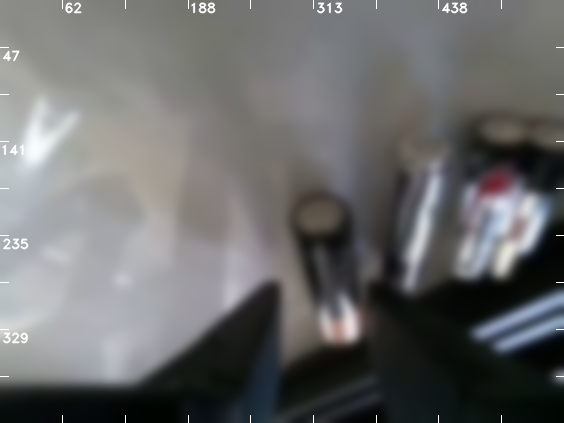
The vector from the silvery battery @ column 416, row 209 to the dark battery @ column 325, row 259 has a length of one inch.
